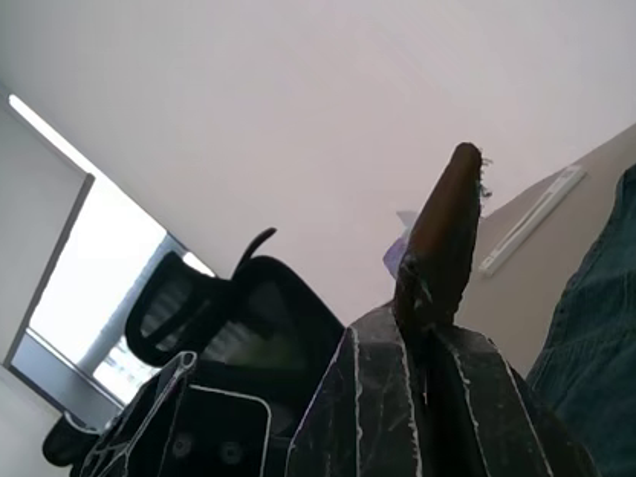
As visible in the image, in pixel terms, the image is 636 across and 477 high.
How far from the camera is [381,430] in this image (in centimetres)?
6.2

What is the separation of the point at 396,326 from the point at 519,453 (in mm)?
28

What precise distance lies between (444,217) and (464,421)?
3.3 cm

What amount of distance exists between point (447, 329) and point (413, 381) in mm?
16

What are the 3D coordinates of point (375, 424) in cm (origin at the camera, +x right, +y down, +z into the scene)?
(0.6, 2.0, 6.3)

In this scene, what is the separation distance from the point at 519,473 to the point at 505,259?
65.6 cm

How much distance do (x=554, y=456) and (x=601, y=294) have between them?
1.321ft

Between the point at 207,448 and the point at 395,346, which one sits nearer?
the point at 395,346

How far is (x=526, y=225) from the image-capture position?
0.69 meters

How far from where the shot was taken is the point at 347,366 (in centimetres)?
7.4

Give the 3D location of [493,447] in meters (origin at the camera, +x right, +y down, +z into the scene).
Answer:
(0.018, 0.022, 0.060)

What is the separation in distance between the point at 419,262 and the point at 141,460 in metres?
0.09

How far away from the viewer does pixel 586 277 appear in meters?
0.46

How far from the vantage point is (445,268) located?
88mm

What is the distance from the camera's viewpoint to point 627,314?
0.38 metres

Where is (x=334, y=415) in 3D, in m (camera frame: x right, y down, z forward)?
(0.002, 0.020, 0.066)

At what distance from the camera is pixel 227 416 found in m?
0.19

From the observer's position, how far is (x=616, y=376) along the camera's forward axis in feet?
1.11

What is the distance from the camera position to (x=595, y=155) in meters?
0.71
